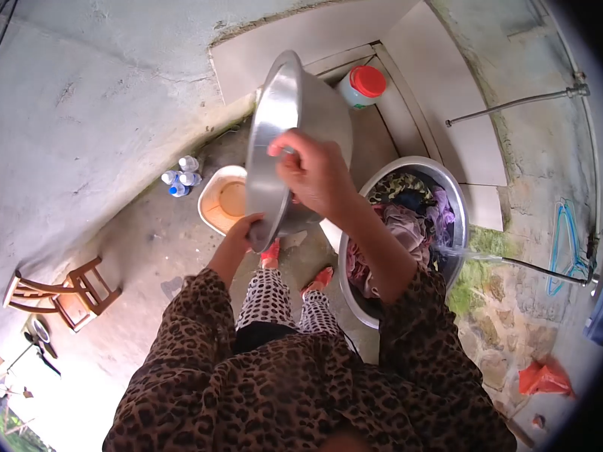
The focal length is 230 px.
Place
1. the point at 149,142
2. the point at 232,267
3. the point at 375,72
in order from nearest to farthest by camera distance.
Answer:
the point at 232,267, the point at 149,142, the point at 375,72

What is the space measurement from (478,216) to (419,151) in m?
0.47

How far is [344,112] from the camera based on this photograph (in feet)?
1.20

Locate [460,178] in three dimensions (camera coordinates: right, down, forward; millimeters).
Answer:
(784, -213, 919)

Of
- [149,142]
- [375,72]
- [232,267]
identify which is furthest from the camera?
[375,72]

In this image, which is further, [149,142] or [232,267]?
[149,142]

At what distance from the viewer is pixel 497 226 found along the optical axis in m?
0.84

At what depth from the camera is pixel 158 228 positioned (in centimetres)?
108.1

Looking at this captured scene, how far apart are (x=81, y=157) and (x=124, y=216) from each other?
2.608 feet

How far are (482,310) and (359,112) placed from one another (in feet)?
4.92

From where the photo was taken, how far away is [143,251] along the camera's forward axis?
1086mm

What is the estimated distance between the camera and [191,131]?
2.627 feet

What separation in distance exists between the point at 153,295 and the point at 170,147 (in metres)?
0.90

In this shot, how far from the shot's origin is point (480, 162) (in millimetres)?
765

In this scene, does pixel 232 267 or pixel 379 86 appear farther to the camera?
pixel 379 86

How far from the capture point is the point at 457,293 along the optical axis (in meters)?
1.37

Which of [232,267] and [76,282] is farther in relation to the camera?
[76,282]

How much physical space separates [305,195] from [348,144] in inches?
6.29

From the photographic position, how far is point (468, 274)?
1.17 metres

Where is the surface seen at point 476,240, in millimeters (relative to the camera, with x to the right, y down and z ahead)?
(994, 95, 1040)

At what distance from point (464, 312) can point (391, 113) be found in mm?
1470

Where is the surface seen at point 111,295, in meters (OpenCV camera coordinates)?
(-1.127, 0.448, 1.007)

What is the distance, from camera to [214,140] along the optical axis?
3.680 ft
